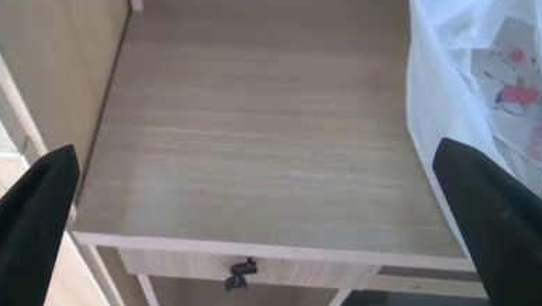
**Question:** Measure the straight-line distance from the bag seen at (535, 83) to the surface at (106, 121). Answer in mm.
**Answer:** Around 475 mm.

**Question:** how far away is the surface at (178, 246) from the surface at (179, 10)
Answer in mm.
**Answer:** Just about 318 mm.

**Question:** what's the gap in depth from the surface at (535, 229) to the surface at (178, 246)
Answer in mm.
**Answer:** About 315 mm.

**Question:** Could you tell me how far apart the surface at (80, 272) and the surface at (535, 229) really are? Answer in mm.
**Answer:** That's roughly 510 mm.

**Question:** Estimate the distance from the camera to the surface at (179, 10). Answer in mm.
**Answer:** Somewhere near 588 mm.

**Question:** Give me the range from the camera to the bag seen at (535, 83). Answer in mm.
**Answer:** Approximately 560 mm.

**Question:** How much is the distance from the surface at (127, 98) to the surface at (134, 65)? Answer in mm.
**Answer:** 49 mm

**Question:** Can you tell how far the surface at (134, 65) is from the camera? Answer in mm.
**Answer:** Depth: 524 mm.

